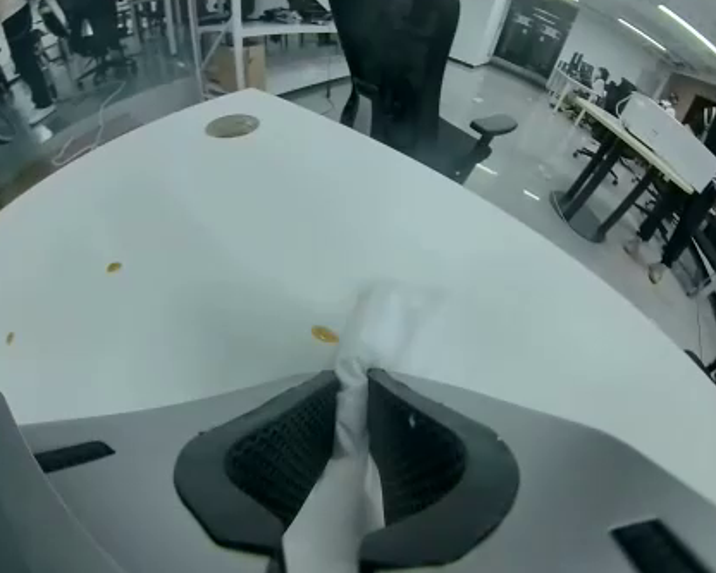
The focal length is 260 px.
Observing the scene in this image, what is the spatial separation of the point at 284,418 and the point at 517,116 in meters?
4.145

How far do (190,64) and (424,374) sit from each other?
9.833ft

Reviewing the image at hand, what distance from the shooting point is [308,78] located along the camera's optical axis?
194.5cm

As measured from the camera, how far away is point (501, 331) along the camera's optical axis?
154 millimetres

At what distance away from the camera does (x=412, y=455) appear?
0.274ft

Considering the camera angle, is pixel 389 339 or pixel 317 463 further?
pixel 389 339

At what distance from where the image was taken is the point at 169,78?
1.462 metres

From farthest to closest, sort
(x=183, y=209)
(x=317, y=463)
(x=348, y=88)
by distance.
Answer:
(x=348, y=88) > (x=183, y=209) > (x=317, y=463)

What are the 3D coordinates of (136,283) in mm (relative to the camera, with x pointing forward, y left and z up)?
(131, 136, -2)

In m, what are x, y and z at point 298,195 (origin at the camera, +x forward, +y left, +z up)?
(0.189, 0.046, 0.070)

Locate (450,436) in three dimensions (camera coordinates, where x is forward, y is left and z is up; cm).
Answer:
(6.9, -2.6, -4.3)

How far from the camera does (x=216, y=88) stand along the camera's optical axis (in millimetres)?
1546

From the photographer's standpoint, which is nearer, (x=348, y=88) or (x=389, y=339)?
(x=389, y=339)

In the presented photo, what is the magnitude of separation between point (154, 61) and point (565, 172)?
441.7 centimetres

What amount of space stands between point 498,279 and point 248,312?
166 mm

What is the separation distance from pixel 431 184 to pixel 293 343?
0.597ft

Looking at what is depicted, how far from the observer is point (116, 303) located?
122mm

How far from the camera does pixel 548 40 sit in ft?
10.405

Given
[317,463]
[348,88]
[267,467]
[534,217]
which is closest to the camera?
[267,467]

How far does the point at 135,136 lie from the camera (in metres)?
0.204

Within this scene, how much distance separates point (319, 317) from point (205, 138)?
0.225 m

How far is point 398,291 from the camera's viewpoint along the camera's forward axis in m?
0.154

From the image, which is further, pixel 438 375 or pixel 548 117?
pixel 548 117
